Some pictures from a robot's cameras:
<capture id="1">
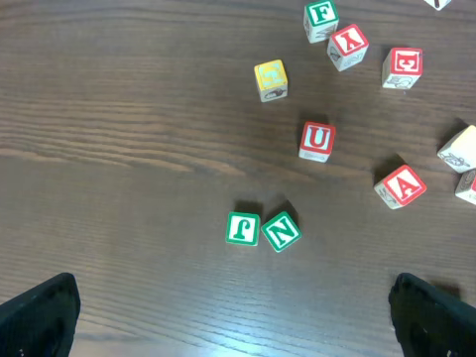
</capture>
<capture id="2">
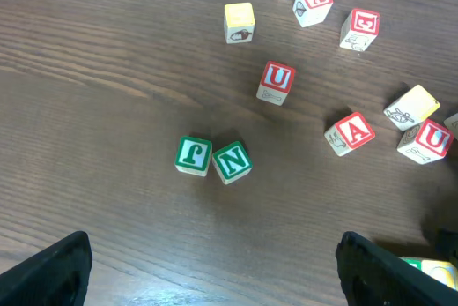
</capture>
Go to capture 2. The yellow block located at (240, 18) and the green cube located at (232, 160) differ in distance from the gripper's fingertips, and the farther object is the yellow block.
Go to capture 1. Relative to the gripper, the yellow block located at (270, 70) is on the right.
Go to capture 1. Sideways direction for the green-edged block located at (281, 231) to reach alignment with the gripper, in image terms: left.
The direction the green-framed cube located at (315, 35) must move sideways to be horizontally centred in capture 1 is left.
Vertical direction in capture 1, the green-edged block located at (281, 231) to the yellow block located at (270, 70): up.
